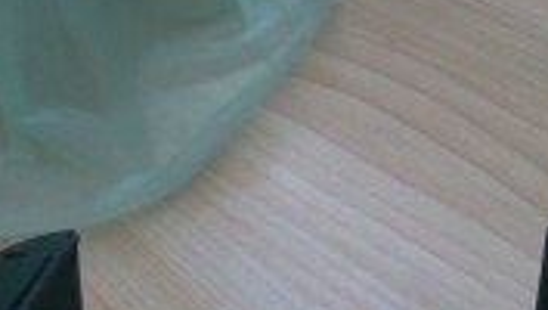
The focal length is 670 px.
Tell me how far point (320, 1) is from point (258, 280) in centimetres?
10.9

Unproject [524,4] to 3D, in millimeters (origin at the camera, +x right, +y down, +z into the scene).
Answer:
(83, -49, 233)

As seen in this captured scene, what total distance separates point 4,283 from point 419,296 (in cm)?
10.3

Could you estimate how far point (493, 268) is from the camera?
161 mm

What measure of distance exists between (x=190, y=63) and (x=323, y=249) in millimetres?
76

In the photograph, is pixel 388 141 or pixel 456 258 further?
pixel 388 141

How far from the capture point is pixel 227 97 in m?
0.197

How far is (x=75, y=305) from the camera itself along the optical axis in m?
0.092

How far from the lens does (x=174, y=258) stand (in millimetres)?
159

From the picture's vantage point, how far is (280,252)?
162mm

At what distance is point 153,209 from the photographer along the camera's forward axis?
0.169 metres

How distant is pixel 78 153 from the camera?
18.1cm

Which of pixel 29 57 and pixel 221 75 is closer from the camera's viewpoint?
pixel 29 57

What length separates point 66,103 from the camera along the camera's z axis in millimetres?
186

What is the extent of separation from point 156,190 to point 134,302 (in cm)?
3.3

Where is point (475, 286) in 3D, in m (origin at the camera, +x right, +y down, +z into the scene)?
(0.047, 0.031, 0.158)

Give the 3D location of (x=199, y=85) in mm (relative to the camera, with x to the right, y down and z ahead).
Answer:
(-22, -20, 199)

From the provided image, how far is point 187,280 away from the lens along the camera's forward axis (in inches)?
6.13

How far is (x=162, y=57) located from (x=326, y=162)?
0.062 m

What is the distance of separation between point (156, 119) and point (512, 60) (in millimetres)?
110
